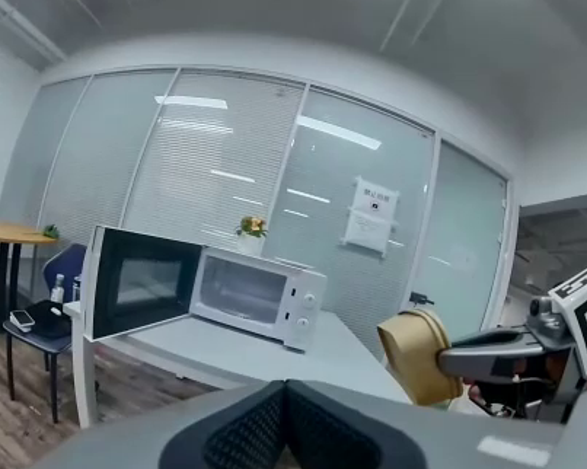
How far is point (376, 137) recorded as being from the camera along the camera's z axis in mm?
1631

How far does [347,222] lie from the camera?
1528 mm

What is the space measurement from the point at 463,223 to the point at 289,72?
74.56 inches

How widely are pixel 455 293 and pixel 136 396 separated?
244.2cm

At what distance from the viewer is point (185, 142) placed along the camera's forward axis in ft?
5.035

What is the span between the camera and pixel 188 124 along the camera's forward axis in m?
1.555

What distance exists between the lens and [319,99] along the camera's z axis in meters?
1.646

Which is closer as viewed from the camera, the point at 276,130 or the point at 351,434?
the point at 351,434

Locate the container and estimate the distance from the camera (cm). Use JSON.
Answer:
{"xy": [414, 357], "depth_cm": 19.1}

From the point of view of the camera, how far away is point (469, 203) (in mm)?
1642

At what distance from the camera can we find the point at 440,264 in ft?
5.109

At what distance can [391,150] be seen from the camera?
162.3cm

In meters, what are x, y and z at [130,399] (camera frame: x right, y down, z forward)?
(-0.972, 0.933, 0.872)

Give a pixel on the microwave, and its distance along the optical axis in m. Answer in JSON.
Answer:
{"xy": [255, 299], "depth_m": 0.717}

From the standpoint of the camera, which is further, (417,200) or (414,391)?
(417,200)

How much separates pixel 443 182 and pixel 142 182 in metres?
2.360

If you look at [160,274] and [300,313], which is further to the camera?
[300,313]

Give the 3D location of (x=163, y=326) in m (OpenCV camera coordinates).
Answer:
(-0.371, 0.253, 0.530)

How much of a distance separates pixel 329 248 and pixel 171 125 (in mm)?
1532
